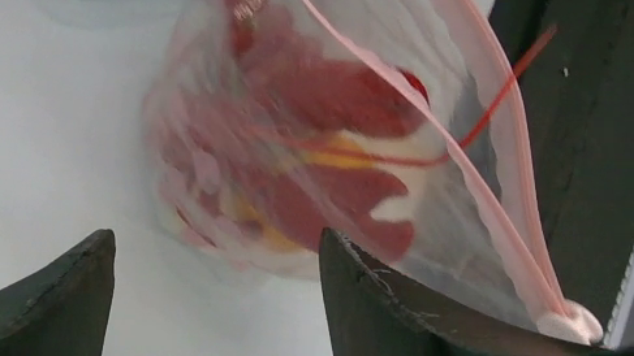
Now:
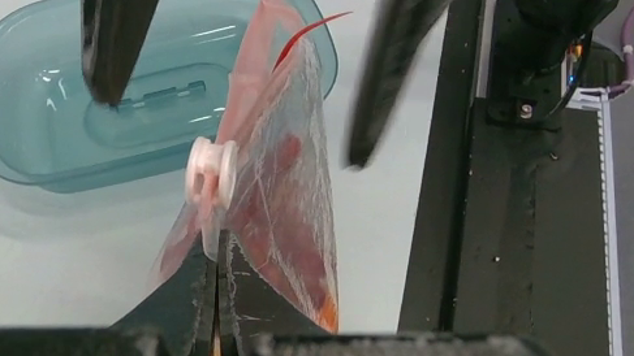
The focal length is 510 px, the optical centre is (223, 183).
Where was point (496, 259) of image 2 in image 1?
[564, 70]
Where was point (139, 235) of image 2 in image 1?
[189, 26]
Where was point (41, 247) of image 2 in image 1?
[90, 34]
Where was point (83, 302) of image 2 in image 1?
[134, 90]
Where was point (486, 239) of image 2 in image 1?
[558, 50]
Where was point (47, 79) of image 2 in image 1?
out of view
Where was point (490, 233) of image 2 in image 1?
[564, 43]
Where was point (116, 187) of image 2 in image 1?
out of view
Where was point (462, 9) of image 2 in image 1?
out of view
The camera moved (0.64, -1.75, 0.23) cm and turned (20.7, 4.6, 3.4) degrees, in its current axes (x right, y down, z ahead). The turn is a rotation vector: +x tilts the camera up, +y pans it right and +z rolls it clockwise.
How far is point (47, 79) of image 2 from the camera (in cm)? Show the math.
Match in image 1: out of view, so can't triangulate
Depth by eye ≈ 59.7 cm
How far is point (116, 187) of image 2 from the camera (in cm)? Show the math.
Match in image 1: out of view, so can't triangulate
Depth by eye ≈ 53.2 cm
